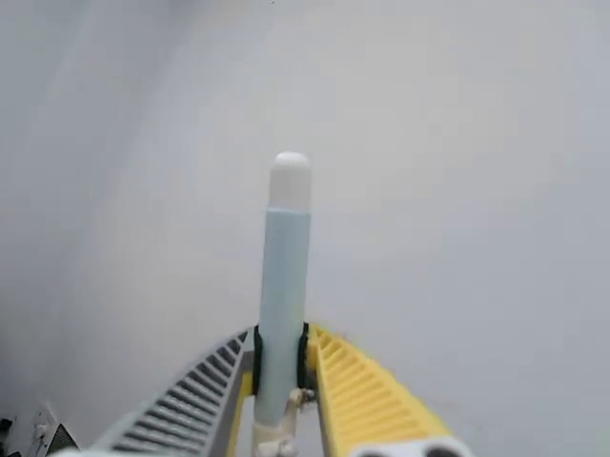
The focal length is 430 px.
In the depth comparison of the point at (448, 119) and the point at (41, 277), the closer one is the point at (448, 119).
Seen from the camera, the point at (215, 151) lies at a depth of 47.2 inches.
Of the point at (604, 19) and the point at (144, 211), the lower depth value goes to the point at (604, 19).
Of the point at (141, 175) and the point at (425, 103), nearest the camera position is the point at (425, 103).
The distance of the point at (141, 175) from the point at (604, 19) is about 49.2 inches.
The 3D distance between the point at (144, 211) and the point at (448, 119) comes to 37.4 inches.
